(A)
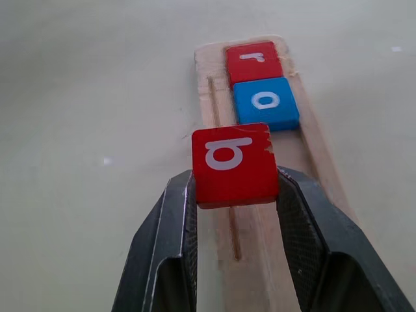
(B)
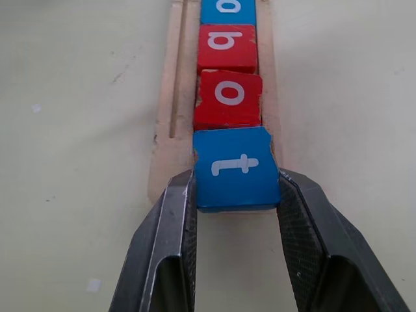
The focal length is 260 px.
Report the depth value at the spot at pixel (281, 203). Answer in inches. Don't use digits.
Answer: Three inches.
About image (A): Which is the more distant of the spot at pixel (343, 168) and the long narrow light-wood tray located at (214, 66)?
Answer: The long narrow light-wood tray located at (214, 66).
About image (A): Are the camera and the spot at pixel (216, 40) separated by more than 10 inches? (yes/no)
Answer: No.
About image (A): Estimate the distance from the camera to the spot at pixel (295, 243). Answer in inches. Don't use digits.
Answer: Three inches.
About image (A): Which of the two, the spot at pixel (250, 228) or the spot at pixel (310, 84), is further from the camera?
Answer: The spot at pixel (310, 84).
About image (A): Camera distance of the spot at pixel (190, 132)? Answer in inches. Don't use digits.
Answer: Five inches.
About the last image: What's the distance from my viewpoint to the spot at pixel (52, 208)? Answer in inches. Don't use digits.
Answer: Five inches.
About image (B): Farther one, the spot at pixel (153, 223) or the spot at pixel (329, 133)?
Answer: The spot at pixel (329, 133).
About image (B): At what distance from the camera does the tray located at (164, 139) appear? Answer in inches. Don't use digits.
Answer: Five inches.
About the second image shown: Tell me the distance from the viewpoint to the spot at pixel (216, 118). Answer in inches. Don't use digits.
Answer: Four inches.
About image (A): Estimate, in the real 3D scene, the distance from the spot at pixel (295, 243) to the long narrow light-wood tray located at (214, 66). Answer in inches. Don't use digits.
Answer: Four inches.
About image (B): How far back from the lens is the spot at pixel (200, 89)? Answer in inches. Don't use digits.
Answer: Five inches.
